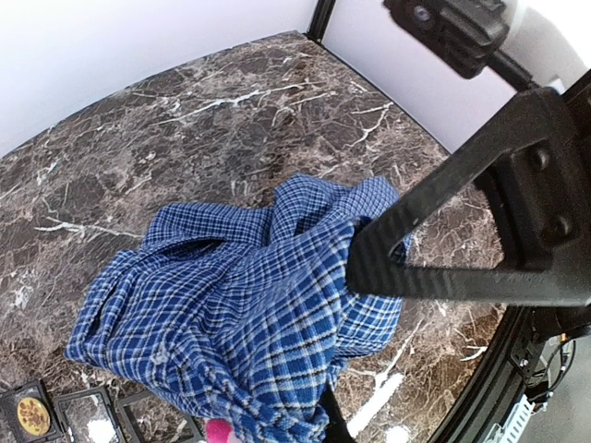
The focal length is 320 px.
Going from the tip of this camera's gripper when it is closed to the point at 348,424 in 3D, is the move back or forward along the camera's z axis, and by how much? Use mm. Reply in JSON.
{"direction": "forward", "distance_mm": 214}

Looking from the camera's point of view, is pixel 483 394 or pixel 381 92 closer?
pixel 483 394

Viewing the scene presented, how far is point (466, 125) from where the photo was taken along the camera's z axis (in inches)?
21.13

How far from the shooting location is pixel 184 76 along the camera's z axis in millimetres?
503

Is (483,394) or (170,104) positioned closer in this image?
(483,394)

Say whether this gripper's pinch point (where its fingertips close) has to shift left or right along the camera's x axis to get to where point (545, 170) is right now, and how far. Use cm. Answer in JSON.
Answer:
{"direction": "right", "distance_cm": 7.5}

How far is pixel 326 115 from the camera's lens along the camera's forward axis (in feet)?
1.722

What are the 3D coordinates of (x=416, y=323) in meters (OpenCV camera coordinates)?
(0.166, 0.137, 0.381)

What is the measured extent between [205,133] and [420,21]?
39.2 cm

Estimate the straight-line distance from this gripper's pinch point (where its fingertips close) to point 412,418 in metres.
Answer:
0.333

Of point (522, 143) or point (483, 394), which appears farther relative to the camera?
point (483, 394)

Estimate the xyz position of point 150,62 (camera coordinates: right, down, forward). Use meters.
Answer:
(-0.246, -0.276, 0.470)

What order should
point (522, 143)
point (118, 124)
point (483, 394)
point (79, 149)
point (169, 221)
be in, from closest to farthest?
point (522, 143) → point (169, 221) → point (483, 394) → point (79, 149) → point (118, 124)

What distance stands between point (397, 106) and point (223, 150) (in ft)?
1.217

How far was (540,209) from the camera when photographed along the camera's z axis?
7.6 cm

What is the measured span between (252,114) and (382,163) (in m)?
0.226

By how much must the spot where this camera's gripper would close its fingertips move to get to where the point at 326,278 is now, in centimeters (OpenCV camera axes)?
(0.8, -3.7, 0.0)

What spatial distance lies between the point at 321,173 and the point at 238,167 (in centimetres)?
12.2

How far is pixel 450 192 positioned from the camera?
0.084 metres

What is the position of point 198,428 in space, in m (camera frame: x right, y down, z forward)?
(-0.096, 0.216, 0.269)

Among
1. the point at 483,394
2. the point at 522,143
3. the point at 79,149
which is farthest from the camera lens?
the point at 79,149

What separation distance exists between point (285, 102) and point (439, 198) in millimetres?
477

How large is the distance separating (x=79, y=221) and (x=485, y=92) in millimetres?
687

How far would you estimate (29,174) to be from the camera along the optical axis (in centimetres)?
35.3

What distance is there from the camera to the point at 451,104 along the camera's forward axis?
0.542 meters

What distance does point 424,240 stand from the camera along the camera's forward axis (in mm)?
446

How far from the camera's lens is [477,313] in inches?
16.02
